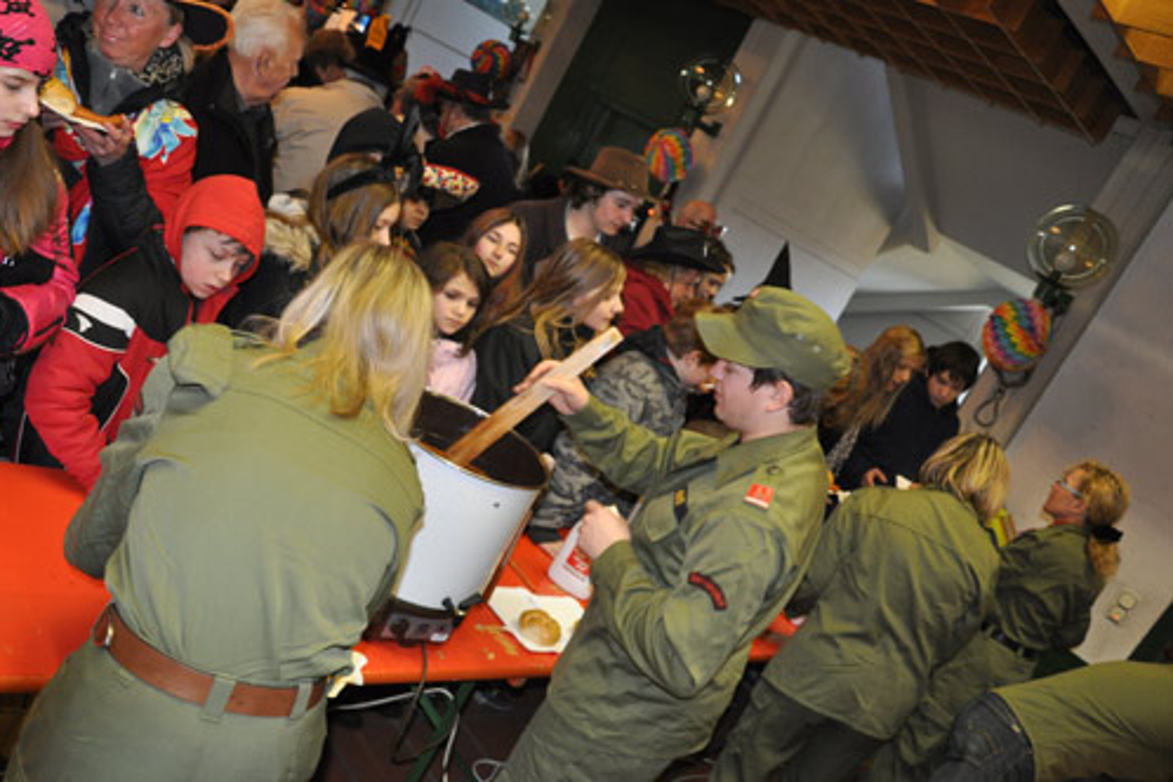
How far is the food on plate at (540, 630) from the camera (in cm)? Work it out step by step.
Opposite edges: (517, 627), (561, 627)
Real span: about 12.5 cm
Apparent span = 561 - 517 = 44 px
Focal length: about 990 px
Distance = focal length * real span / apparent span = 990 * 12.5 / 44 = 281.2 cm
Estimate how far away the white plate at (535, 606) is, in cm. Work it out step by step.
Opposite edges: (487, 600), (581, 618)
Real span: about 28.9 cm
Apparent span = sqrt((581 - 487)^2 + (618 - 600)^2) = 96 px
Distance = focal length * real span / apparent span = 990 * 28.9 / 96 = 298.0 cm
